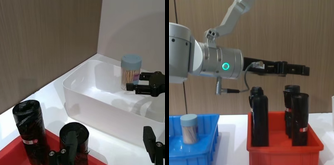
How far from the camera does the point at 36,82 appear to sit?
1.952 feet

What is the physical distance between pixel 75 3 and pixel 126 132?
0.48m

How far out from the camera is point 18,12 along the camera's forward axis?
440mm

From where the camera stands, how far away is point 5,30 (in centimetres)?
43.2

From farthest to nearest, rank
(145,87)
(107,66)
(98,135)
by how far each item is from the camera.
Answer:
(107,66)
(98,135)
(145,87)

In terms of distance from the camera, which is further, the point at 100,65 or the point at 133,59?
the point at 100,65

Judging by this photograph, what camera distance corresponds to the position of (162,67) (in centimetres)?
71.1

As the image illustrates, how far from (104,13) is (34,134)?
0.64 meters

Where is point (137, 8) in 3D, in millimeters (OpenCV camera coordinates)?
(233, -315, 667)

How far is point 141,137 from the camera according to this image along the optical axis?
395mm

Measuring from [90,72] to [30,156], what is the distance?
329mm

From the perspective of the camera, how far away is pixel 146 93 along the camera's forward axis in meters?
0.37

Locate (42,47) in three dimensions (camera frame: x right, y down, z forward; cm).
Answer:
(-12.9, -11.4, 55.4)

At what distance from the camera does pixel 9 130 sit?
0.47 m

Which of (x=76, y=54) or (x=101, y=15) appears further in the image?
(x=101, y=15)

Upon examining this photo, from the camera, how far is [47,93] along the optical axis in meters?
0.60

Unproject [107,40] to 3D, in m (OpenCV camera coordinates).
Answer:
(0.127, -0.212, 0.817)

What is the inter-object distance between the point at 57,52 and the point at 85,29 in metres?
0.18

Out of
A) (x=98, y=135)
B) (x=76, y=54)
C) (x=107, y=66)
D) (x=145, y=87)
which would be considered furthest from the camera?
(x=76, y=54)

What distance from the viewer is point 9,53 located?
1.530 ft

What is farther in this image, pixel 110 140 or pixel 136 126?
pixel 110 140

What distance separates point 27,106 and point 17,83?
0.24 m

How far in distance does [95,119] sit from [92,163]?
137mm
